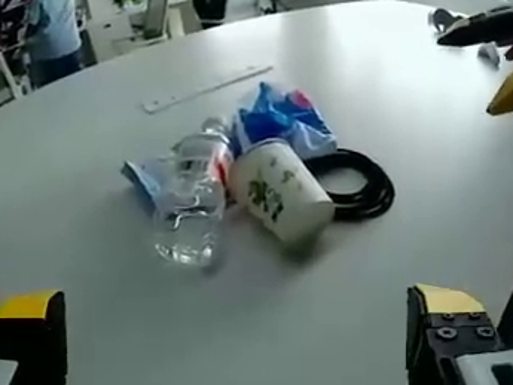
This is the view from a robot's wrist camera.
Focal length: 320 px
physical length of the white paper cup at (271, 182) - 95 mm.
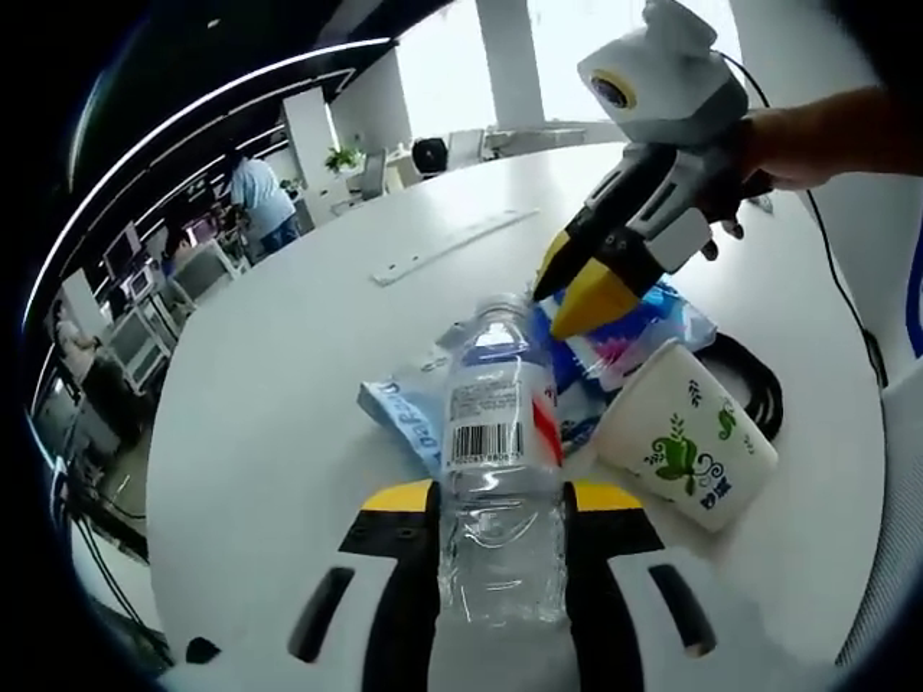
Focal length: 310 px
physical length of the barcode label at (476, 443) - 24 mm.
